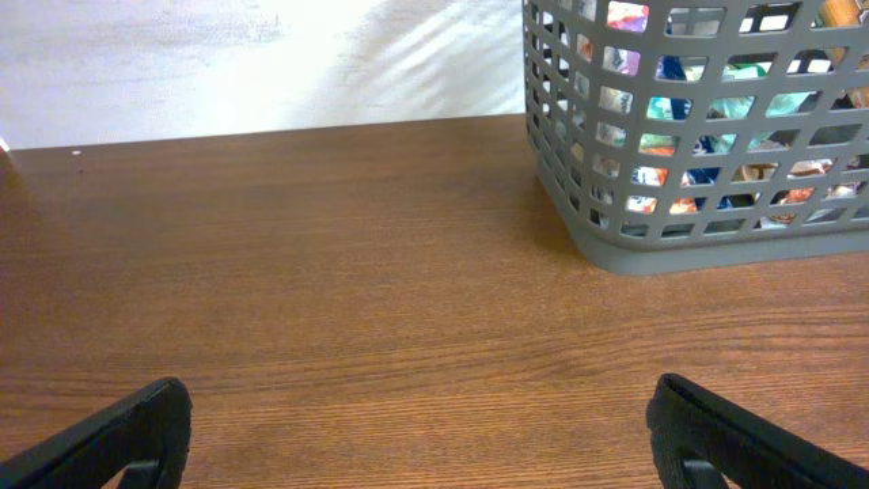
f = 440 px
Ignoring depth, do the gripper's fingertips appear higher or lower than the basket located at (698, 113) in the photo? lower
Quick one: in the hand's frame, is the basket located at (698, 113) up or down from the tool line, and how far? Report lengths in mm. 31 millimetres up
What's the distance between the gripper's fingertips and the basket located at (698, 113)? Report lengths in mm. 235 millimetres
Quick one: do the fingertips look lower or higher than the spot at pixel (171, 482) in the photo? higher
